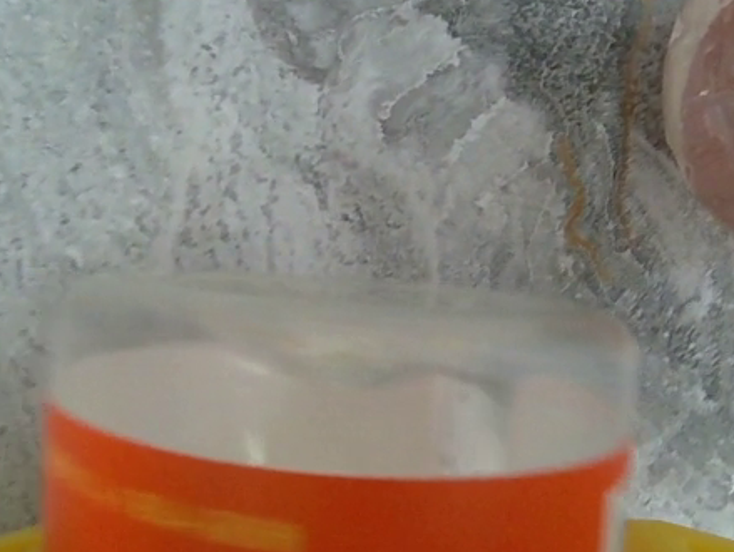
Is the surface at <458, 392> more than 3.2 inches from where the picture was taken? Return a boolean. True
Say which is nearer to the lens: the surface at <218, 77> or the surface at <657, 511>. The surface at <218, 77>.
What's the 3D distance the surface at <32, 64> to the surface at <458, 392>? 3.2 inches.
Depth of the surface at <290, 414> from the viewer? 3.9 inches.
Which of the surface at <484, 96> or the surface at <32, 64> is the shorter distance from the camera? The surface at <32, 64>.
